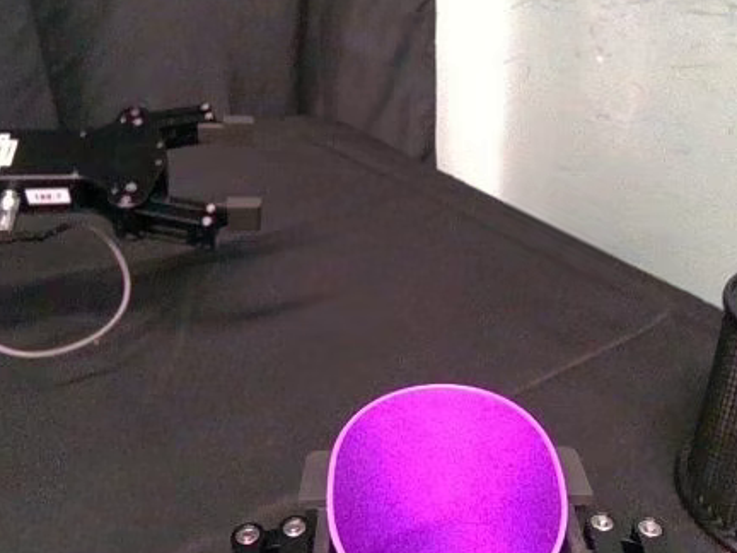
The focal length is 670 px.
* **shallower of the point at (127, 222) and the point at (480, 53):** point at (127, 222)
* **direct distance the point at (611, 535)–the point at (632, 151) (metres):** 0.748
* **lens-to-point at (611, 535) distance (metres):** 0.138
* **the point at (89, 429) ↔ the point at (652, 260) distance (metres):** 0.692
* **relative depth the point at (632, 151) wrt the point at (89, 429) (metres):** 0.452
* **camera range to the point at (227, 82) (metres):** 0.820
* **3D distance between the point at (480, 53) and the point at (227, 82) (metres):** 0.411
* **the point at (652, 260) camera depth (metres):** 0.822
